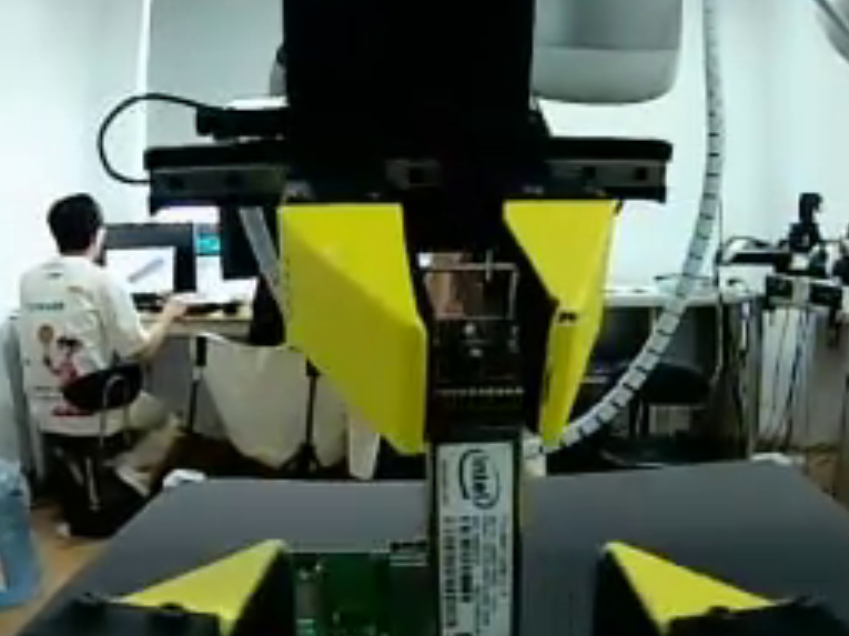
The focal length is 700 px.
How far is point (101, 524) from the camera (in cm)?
209.5
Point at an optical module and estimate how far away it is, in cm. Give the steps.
Position in the image: (474, 551)
Edge pixels: (434, 554), (521, 554)
Size in the image = 521 - 434 = 87 px
Physical size ≈ 1.3 cm
Distance = focal length * physical size / size in the image = 700 * 1.3 / 87 = 10.5 cm
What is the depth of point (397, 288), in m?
0.10
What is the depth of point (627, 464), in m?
1.95
